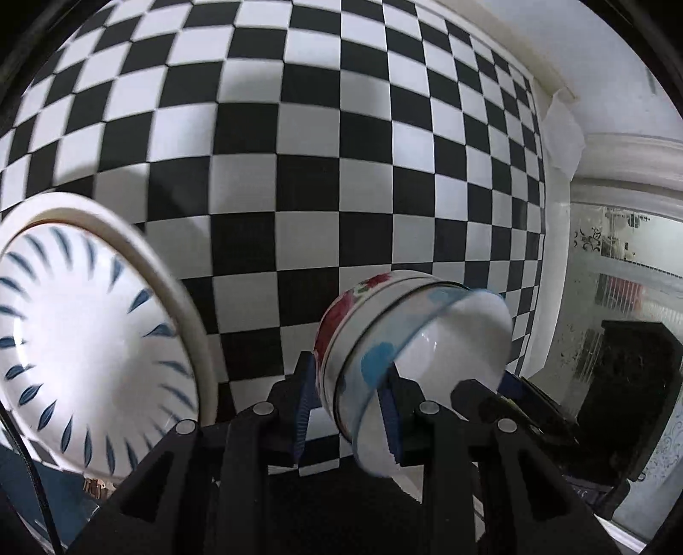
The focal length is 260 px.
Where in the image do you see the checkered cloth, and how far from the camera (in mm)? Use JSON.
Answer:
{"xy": [341, 149], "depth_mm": 167}

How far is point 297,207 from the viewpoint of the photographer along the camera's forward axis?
165 mm

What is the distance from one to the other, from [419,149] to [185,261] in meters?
0.197

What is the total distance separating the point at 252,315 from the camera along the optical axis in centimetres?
16.9

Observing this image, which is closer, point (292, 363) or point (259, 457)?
point (259, 457)

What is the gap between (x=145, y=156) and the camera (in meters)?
0.116

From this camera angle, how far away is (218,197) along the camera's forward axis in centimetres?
14.4

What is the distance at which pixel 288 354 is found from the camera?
0.610ft

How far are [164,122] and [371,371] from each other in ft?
0.621

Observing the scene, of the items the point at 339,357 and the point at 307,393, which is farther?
the point at 339,357

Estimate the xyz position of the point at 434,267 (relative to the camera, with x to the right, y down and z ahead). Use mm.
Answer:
(81, -18, 222)

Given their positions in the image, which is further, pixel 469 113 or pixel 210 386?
pixel 469 113

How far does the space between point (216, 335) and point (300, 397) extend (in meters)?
0.102

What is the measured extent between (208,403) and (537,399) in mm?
232

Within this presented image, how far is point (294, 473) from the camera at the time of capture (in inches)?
8.47

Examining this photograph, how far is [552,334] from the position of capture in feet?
1.295

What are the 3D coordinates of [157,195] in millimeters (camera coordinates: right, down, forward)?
(-116, -58, 127)

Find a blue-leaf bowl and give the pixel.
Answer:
[86, 337]

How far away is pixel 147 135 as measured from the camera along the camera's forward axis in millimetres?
112
